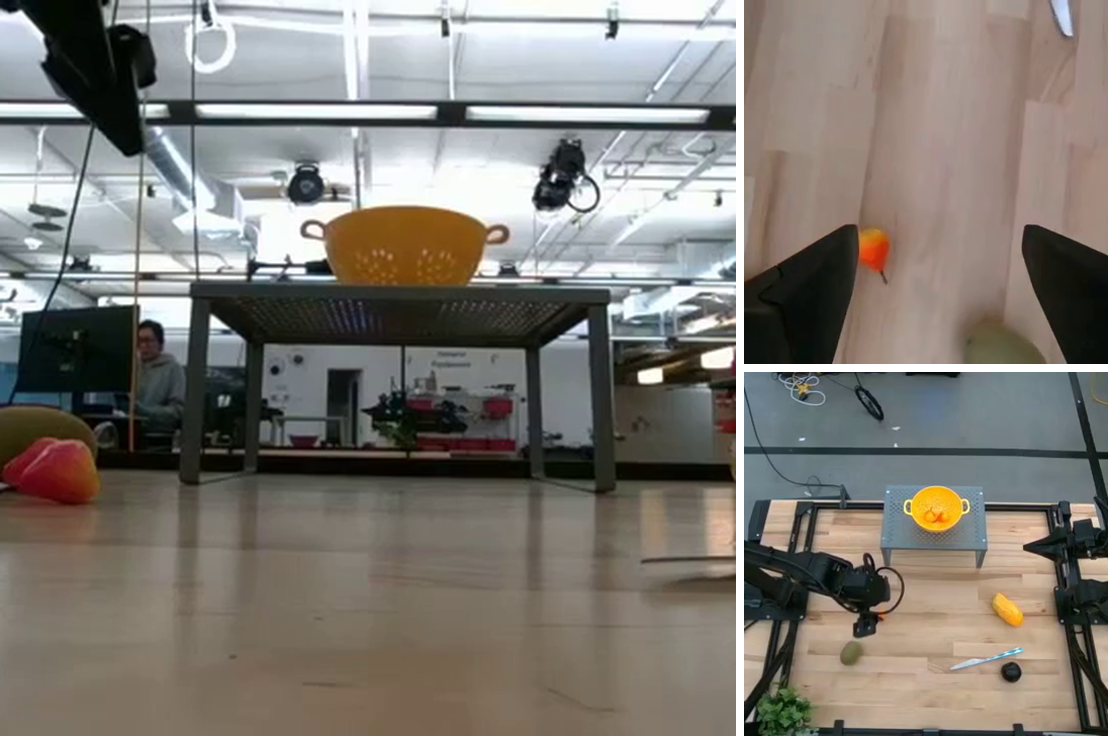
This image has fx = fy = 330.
Can you tell me the distance from the gripper's fingers to the small orange-red fruit seen at column 873, row 246?
I estimate 15.6cm.
